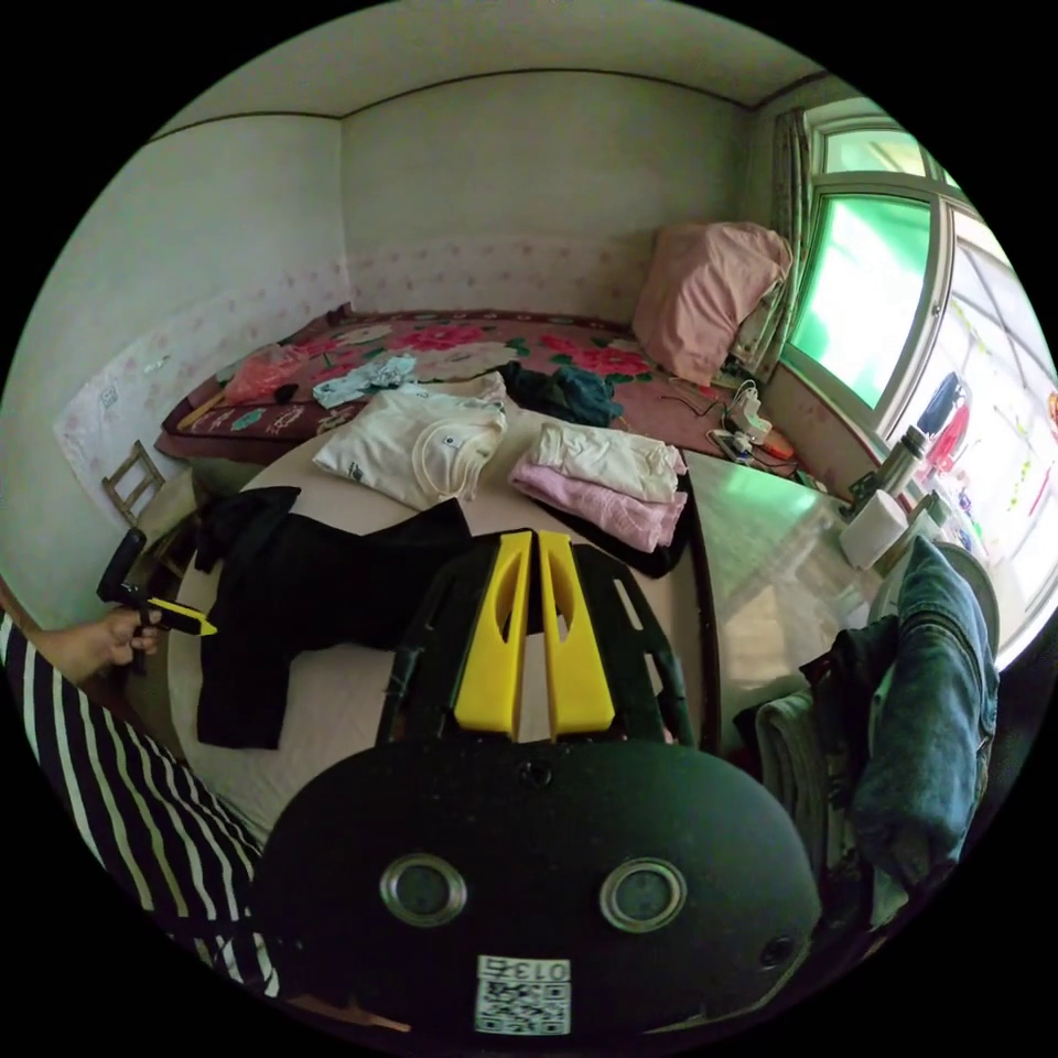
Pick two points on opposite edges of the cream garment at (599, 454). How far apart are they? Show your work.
Physical size ≈ 31.9 cm
Endpoints: (538, 435), (677, 479)
Size in pixels = √((677 − 538)² + (479 − 435)²) = 146 px
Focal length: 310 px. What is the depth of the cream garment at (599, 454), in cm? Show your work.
Distance = focal length × physical size / size in pixels = 310 × 31.9 / 146 = 67.7 cm
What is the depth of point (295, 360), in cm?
130.0
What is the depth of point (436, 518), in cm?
58.4
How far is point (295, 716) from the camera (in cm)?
35.1
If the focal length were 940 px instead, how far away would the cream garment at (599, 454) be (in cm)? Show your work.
Distance = focal length × physical size / size in pixels = 940 × 31.9 / 146 = 205.4 cm
